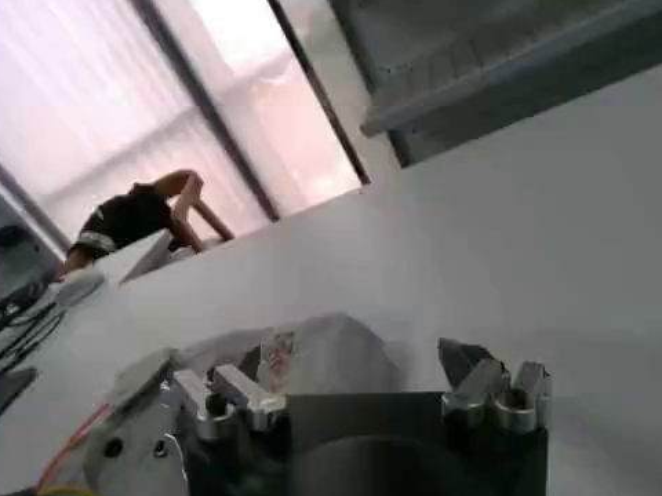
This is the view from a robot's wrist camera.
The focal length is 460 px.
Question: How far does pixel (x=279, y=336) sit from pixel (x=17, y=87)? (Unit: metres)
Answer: 2.276

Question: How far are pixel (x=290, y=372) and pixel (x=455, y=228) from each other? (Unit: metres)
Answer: 0.195

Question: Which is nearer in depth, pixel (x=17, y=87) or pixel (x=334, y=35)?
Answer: pixel (x=334, y=35)

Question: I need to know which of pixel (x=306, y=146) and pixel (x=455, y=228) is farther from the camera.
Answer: pixel (x=306, y=146)

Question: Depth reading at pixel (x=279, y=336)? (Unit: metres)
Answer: 0.347

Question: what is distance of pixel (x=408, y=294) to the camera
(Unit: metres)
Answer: 0.357

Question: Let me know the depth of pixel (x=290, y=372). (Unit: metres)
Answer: 0.313

